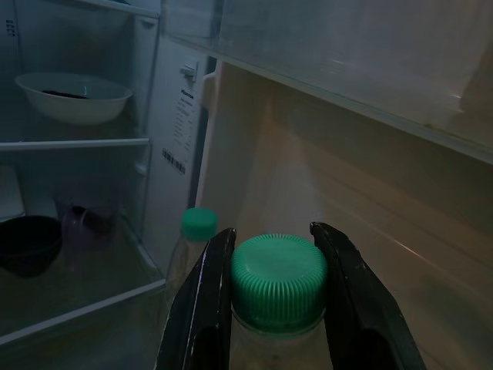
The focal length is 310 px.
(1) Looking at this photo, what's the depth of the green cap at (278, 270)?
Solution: Estimated at 0.081 meters.
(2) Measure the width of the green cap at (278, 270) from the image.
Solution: 0.024 meters, roughly.
